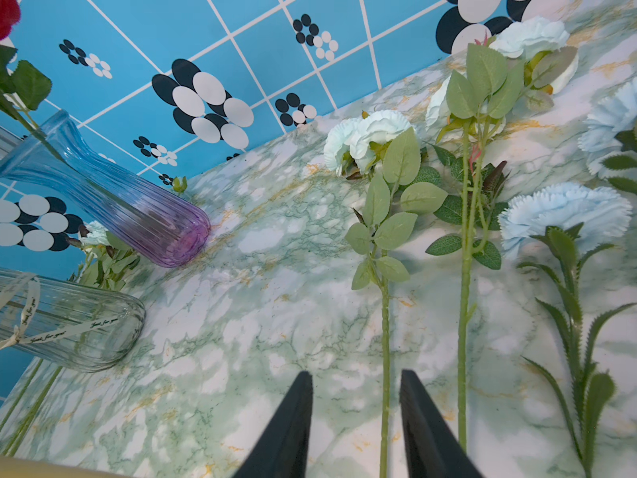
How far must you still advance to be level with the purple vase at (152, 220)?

~0.295 m.

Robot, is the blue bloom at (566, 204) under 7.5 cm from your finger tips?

No.

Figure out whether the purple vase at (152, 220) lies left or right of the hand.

Left.

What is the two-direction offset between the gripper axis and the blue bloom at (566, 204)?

Right by 0.133 m; up by 0.029 m.

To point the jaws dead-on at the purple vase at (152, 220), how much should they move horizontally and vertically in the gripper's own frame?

Left by 0.294 m; down by 0.071 m.

